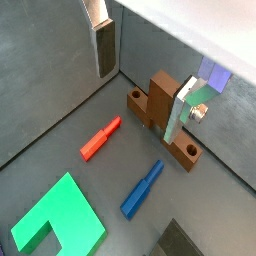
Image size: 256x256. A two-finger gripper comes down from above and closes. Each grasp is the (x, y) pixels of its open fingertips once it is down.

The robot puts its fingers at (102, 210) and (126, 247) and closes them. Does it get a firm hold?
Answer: No

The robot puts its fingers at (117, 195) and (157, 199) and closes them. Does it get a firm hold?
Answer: Yes

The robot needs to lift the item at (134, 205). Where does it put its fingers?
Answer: [[135, 177], [152, 199]]

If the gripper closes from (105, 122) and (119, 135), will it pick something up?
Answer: Yes

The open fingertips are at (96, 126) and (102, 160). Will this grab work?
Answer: Yes

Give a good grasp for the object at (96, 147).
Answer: [[95, 130], [111, 149]]

